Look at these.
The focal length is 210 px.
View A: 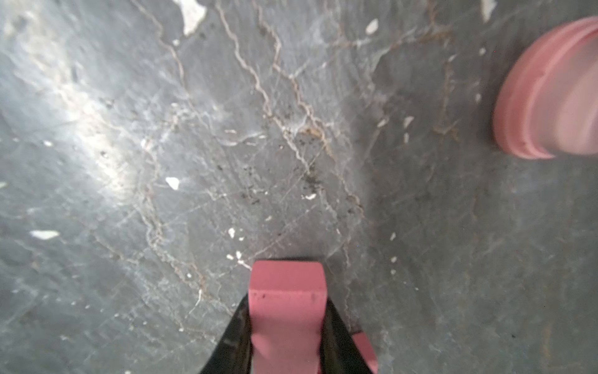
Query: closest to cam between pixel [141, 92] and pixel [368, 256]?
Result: Pixel [141, 92].
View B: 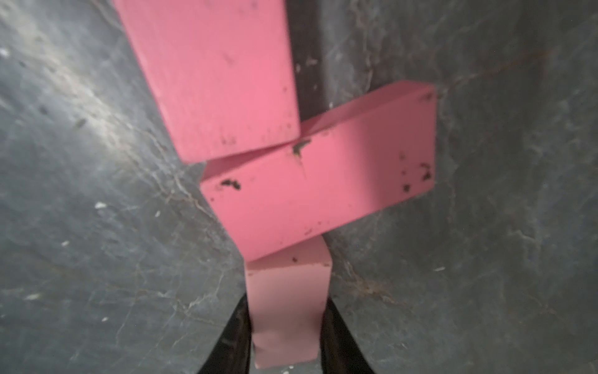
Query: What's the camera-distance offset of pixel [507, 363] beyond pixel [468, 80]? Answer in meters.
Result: 0.120m.
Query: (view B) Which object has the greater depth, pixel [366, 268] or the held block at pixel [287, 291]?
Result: Pixel [366, 268].
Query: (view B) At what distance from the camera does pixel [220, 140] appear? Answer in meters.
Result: 0.046m.
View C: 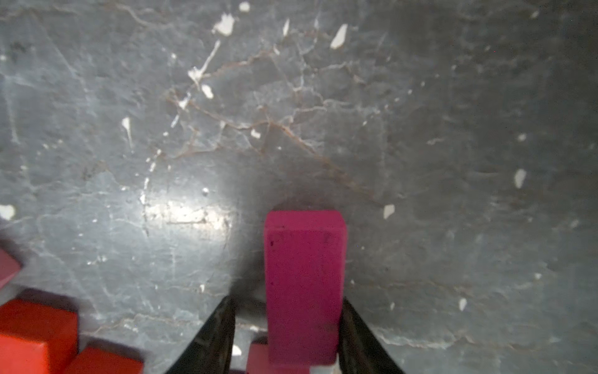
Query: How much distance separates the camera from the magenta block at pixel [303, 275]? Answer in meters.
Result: 0.075m.
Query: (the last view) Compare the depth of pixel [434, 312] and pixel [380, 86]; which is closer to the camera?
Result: Pixel [380, 86].
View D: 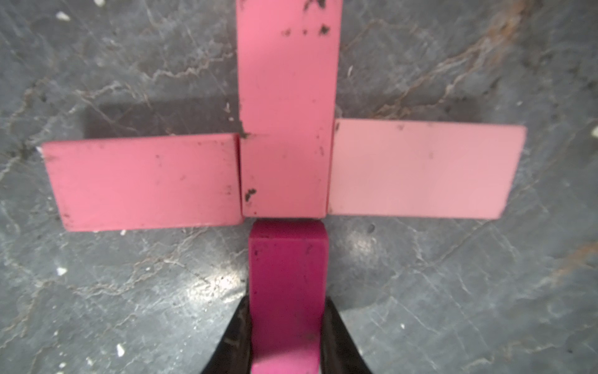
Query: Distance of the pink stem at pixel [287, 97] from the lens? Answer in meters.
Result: 0.061m.
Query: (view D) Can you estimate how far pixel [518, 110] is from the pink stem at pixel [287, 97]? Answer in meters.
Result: 0.087m.
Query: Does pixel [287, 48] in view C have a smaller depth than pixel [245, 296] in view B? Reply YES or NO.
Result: YES.
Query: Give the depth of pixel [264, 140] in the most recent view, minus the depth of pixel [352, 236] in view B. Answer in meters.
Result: -0.022m.
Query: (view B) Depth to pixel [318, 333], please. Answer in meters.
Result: 0.086m.
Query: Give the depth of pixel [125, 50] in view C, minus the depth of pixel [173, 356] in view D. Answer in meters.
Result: -0.033m.
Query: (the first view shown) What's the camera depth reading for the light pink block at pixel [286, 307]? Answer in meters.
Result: 0.077m.
